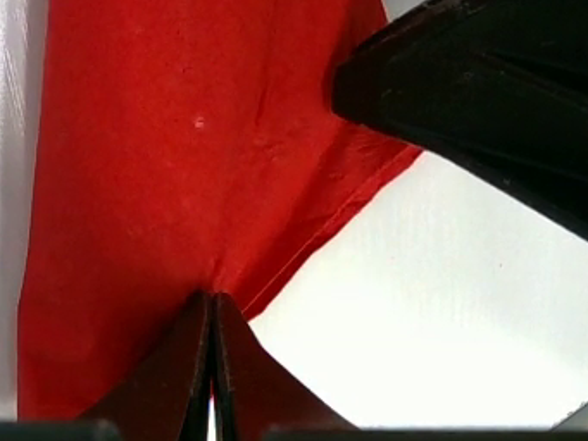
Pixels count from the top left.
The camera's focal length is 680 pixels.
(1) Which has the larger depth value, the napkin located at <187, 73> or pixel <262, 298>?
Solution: Pixel <262, 298>
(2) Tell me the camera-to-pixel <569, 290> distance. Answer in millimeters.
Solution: Approximately 263mm
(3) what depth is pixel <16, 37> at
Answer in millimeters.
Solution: Approximately 115mm
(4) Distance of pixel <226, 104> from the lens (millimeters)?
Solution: Approximately 134mm
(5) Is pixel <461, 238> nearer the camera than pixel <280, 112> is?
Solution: No
